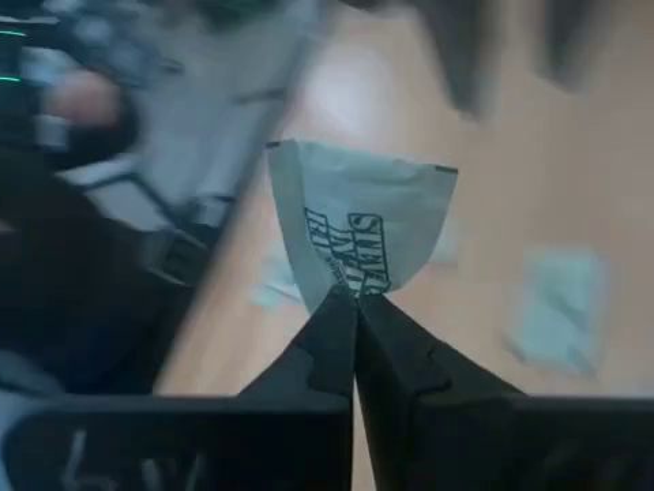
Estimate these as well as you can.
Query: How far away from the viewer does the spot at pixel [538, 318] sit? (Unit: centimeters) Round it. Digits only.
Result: 24
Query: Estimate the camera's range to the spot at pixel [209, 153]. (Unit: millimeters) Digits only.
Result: 2434
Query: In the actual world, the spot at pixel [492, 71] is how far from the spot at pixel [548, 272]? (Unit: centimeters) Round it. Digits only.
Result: 18
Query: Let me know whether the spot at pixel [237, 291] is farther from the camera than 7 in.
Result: yes
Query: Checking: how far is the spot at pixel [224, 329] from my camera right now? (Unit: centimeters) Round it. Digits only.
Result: 37
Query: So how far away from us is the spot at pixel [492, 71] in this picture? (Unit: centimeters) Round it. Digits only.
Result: 35
